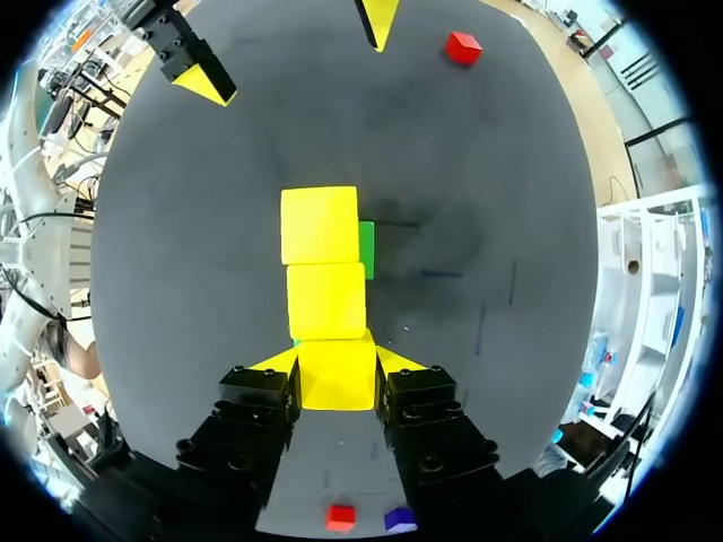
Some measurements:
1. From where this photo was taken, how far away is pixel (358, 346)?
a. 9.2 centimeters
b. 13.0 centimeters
a
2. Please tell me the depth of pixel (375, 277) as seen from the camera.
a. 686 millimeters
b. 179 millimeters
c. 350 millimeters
b
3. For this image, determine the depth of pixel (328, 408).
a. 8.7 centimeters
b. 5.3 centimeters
a
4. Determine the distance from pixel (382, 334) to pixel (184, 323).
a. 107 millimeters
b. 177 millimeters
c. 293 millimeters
b
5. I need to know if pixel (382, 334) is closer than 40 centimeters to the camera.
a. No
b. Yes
b
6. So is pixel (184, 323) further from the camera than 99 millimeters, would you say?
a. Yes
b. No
a
